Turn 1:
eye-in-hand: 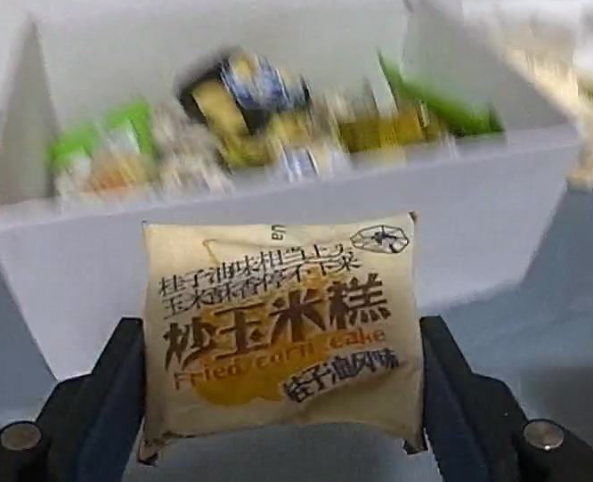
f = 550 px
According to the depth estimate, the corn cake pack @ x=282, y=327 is 10.8 cm from the camera.
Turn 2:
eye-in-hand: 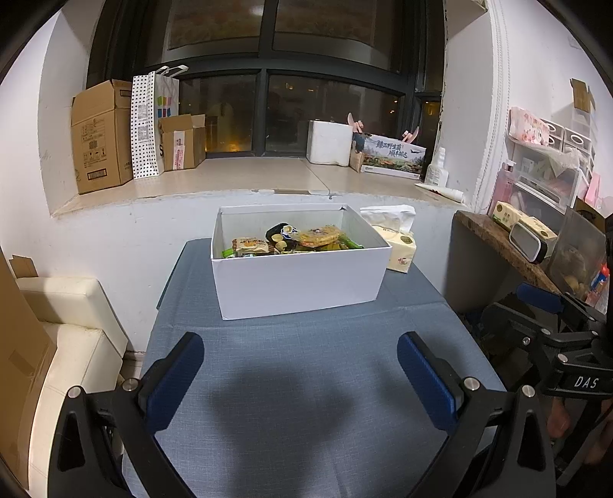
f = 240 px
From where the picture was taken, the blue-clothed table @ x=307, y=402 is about 26.5 cm away.
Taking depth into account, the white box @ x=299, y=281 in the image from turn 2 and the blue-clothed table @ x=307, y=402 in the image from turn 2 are 17.7 cm apart.
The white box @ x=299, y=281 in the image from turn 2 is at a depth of 35.7 cm.
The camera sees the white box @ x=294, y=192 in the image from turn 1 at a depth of 21.1 cm.
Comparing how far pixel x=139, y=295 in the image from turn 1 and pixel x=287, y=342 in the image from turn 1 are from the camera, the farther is pixel x=139, y=295 in the image from turn 1.
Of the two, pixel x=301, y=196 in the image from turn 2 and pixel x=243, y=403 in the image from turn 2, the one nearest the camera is pixel x=243, y=403 in the image from turn 2.
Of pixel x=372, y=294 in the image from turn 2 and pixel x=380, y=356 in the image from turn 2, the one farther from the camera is pixel x=372, y=294 in the image from turn 2.
